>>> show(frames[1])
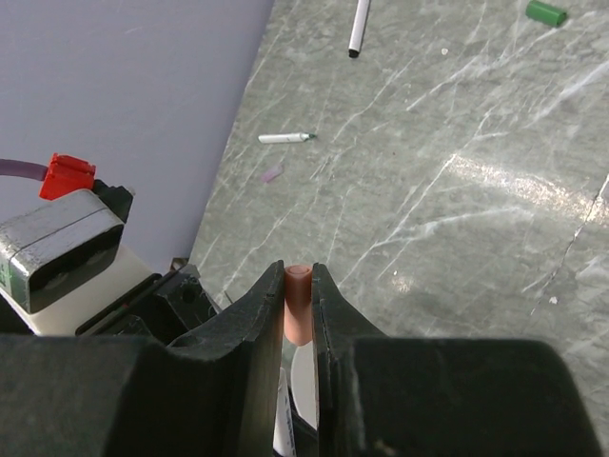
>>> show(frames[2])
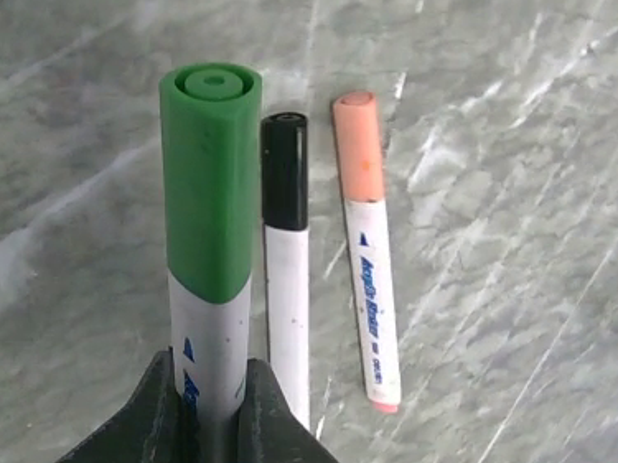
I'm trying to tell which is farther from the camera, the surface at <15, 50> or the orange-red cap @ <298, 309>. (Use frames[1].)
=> surface at <15, 50>
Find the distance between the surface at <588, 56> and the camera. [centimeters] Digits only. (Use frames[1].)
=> 29.4
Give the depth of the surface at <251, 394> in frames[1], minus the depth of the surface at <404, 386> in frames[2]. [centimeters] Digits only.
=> -18.9
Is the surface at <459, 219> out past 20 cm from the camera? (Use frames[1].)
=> yes
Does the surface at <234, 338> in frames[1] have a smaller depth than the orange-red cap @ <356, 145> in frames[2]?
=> yes
